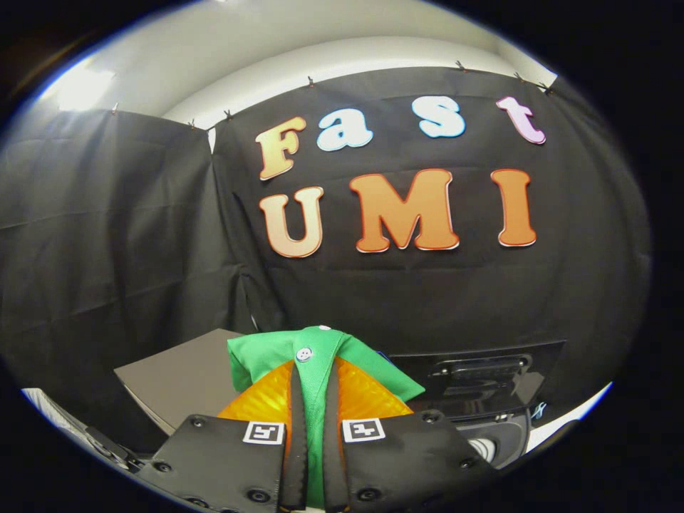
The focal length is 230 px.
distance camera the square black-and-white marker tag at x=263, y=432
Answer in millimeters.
56 millimeters

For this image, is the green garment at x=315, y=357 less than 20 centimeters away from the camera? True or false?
True

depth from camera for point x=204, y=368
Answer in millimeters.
357 millimeters

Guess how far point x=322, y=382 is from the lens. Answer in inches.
4.2 inches

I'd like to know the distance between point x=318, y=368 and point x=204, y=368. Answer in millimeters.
395 millimeters

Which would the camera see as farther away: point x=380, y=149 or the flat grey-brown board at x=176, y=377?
Point x=380, y=149

